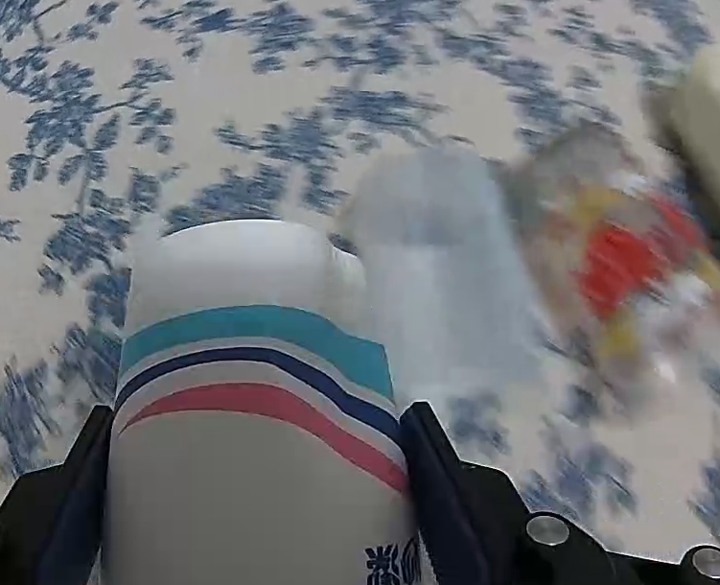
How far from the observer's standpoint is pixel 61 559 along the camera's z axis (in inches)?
2.84

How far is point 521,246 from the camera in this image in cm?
24.1

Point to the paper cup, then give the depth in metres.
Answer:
[266,479], 0.086 metres

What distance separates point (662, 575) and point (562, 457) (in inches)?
5.66

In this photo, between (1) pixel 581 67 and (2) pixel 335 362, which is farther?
(1) pixel 581 67

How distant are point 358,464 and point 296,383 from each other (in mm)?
17

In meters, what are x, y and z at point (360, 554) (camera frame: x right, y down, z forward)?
(0.001, 0.042, 0.087)

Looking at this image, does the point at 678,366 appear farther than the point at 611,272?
Yes

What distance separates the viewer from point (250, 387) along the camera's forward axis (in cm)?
9.1

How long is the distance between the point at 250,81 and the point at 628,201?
0.559 ft

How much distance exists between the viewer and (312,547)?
0.276 ft

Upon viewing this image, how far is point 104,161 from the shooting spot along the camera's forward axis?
22.3cm

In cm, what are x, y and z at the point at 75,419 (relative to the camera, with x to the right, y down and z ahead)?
(-9.5, 4.5, 18.1)

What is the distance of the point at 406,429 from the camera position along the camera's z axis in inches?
4.19

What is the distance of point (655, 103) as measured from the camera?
31.1cm

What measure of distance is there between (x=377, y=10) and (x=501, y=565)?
0.288m

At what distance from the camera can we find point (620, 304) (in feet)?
0.632

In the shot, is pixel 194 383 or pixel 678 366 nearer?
pixel 194 383
